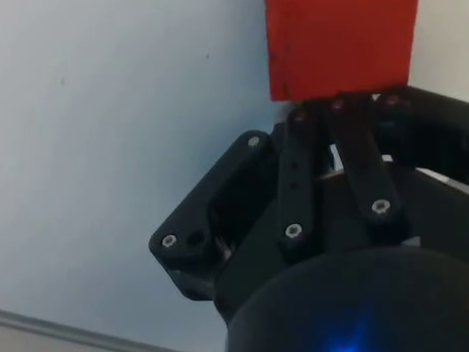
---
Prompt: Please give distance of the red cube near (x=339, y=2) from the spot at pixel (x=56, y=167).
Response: 200 millimetres

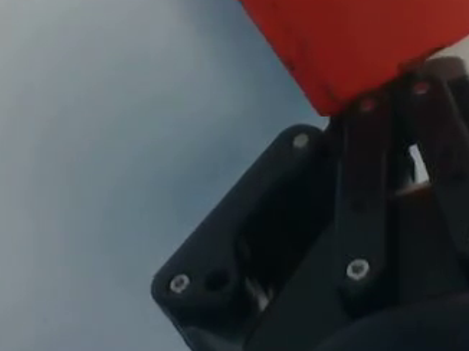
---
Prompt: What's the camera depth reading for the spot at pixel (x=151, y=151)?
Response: 301 millimetres

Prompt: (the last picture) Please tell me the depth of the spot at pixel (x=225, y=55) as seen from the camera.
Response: 280 millimetres

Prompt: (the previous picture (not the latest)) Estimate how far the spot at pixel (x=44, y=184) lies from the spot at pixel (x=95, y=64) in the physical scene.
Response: 85 millimetres

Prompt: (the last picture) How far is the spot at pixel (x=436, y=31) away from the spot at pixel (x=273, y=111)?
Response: 101 millimetres

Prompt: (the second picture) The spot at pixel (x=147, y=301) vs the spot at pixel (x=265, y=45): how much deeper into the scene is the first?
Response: 66 millimetres

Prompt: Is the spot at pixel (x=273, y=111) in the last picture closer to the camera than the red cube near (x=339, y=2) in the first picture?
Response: No

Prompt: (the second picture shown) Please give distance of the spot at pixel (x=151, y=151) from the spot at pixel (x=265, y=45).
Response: 55 millimetres

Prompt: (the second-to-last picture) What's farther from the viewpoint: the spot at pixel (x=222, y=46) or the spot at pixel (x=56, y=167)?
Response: The spot at pixel (x=56, y=167)

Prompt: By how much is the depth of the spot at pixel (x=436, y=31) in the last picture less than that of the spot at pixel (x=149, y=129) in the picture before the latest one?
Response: 109 millimetres

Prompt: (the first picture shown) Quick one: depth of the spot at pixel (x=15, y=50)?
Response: 277 millimetres

